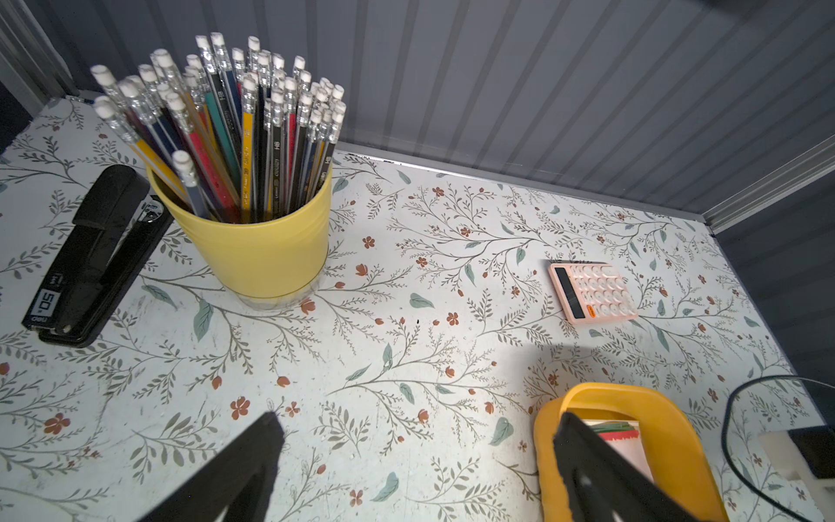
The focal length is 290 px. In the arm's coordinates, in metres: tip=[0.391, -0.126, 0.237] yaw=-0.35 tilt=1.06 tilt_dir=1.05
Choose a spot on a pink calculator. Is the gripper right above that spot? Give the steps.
Pink calculator: pixel (592, 292)
Spot straight below the gripper: (349, 449)
Gap right in the picture ≈ 0.322 m
Gap up in the picture ≈ 0.183 m
Picture right, in the arm's axes = (cos(yaw), sin(yaw)) = (cos(-0.35), sin(-0.35)) = (0.939, -0.343)
Picture up, in the arm's axes = (-sin(yaw), cos(yaw)) = (0.343, 0.939)
Move = gap right × picture right + gap up × picture up = 0.322 × (0.939, -0.343) + 0.183 × (0.343, 0.939) = (0.365, 0.061) m
New position = tip + move = (0.391, -0.126) + (0.365, 0.061) = (0.756, -0.065) m
Distance to move = √(0.365² + 0.061²) = 0.370 m
Lined up (within 0.02 m)? 0.370 ≥ 0.02, so no
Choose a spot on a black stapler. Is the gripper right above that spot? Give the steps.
Black stapler: pixel (123, 218)
Spot straight below the gripper: (349, 449)
Gap right in the picture ≈ -0.233 m
Gap up in the picture ≈ 0.168 m
Picture right, in the arm's axes = (cos(yaw), sin(yaw)) = (cos(-0.35), sin(-0.35)) = (0.939, -0.343)
Picture up, in the arm's axes = (-sin(yaw), cos(yaw)) = (0.343, 0.939)
Move = gap right × picture right + gap up × picture up = -0.233 × (0.939, -0.343) + 0.168 × (0.343, 0.939) = (-0.161, 0.238) m
New position = tip + move = (0.391, -0.126) + (-0.161, 0.238) = (0.230, 0.112) m
Distance to move = √((-0.161)² + 0.238²) = 0.287 m
Lined up (within 0.02 m)? 0.287 ≥ 0.02, so no
